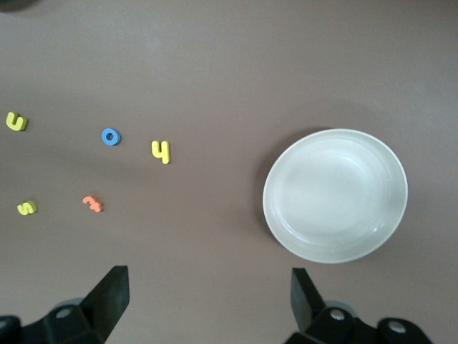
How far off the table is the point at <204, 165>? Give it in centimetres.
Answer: 0.0 cm
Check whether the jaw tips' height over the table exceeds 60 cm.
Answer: no
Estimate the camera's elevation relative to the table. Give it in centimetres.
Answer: 40.0 cm
